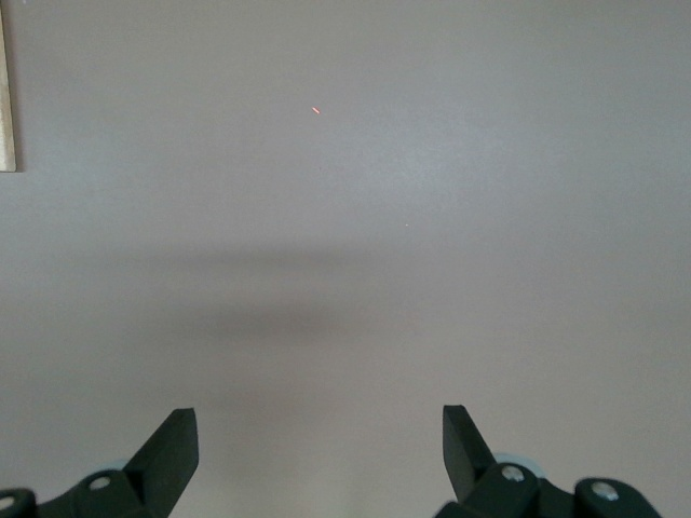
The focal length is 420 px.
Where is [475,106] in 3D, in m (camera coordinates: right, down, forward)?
(0.166, -0.202, 0.543)

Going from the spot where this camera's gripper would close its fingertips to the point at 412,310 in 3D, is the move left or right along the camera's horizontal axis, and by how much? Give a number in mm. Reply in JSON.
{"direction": "right", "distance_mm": 101}

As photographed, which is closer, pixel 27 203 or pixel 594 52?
pixel 594 52

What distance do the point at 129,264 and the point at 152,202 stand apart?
3.78 inches

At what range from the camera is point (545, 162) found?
55.1 centimetres

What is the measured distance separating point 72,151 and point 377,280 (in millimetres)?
451

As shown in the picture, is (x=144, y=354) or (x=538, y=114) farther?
(x=144, y=354)

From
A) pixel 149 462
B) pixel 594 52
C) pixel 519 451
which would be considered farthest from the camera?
pixel 519 451

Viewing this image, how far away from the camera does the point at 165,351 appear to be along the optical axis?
0.60m

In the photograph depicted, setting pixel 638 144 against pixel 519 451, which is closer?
pixel 638 144

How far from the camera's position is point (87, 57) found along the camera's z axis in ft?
1.79

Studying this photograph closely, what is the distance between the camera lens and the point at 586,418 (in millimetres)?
603

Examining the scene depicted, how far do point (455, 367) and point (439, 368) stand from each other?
2.2 cm

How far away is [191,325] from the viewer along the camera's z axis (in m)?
0.60

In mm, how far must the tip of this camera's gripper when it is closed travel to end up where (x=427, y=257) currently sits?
432

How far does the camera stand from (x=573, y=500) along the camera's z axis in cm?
9.9

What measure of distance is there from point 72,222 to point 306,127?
0.35 m

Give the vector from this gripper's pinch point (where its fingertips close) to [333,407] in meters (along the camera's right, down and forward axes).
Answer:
(-0.011, 0.155, 0.446)

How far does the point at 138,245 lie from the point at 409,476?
0.52 meters

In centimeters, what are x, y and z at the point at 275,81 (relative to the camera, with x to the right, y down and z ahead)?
(-9.5, -23.5, 54.4)

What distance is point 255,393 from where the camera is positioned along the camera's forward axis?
609 mm

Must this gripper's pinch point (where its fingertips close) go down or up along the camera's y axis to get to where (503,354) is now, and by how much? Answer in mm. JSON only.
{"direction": "down", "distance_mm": 74}

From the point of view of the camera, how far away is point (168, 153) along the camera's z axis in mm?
561

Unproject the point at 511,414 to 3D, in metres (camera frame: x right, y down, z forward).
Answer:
(0.237, 0.225, 0.605)

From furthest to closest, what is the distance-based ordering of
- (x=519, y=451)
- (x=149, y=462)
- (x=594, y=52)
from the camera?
(x=519, y=451), (x=594, y=52), (x=149, y=462)

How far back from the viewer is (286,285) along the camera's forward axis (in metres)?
0.58

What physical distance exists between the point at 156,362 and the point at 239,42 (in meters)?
0.46
